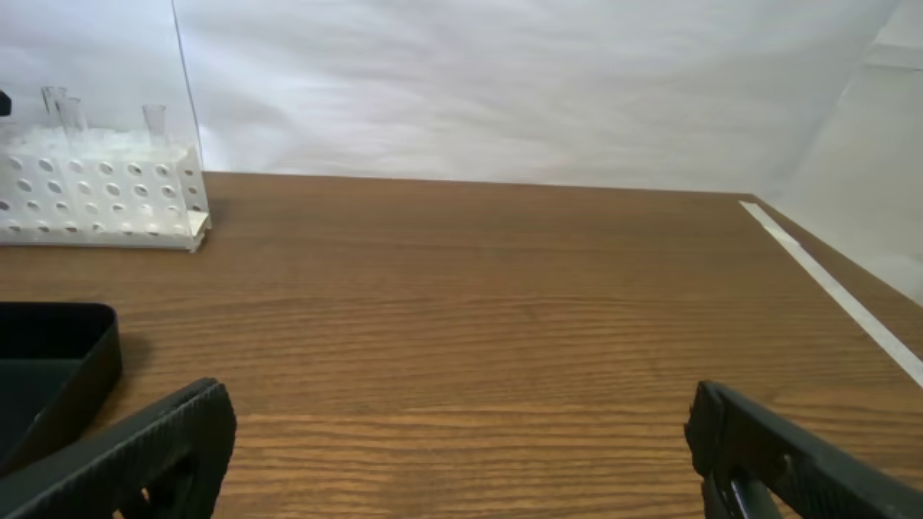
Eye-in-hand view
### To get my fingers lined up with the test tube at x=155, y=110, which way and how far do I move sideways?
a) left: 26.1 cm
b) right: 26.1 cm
a

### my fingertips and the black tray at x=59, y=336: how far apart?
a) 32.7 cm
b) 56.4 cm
a

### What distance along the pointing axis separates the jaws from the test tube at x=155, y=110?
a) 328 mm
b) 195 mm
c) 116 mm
a

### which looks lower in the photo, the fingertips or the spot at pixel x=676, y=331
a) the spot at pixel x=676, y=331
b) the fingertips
b

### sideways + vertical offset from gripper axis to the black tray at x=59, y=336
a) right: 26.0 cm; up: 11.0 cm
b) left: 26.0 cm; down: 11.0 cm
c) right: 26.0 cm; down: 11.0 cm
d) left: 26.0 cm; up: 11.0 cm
b

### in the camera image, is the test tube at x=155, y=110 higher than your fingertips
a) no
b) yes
b

